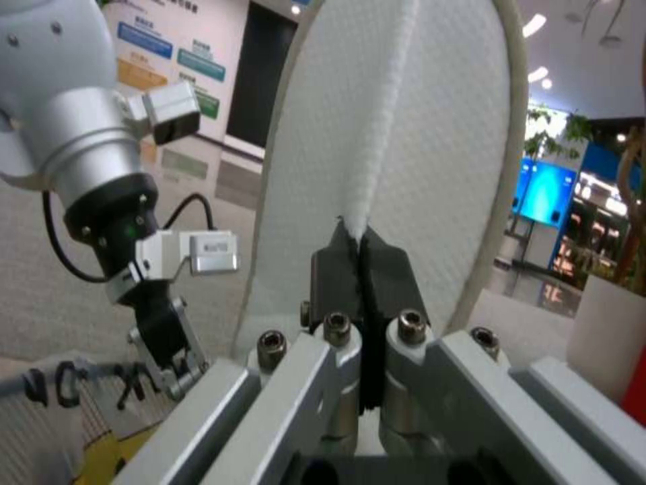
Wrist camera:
Estimate the distance from the camera to pixel (609, 306). Reply in plain English.

Roughly 4.6 feet from the viewpoint.

Under 6 feet from the camera, pixel (102, 306)?

yes

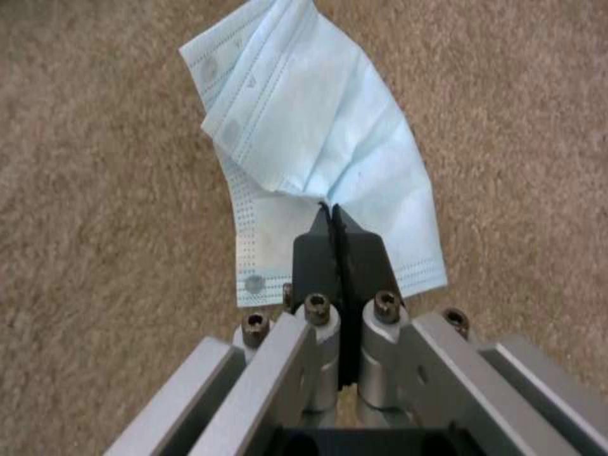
Estimate the distance from the camera to the light blue face mask @ (317, 145). Reply in plain English.

Roughly 0.5 feet from the viewpoint.

Under 0.2 feet from the camera, pixel (88, 94)?

no

